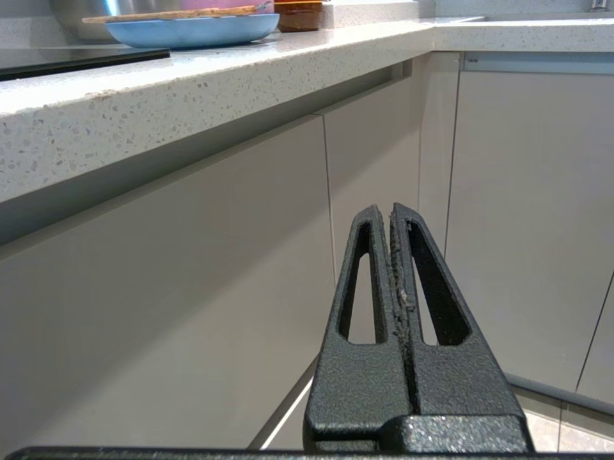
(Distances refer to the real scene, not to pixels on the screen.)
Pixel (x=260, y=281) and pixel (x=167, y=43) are 10.8 inches apart.
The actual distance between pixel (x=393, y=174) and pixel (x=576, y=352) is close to 22.8 inches.
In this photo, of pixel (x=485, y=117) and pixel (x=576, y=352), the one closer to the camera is pixel (x=485, y=117).
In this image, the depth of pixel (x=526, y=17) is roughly 39.6 inches.
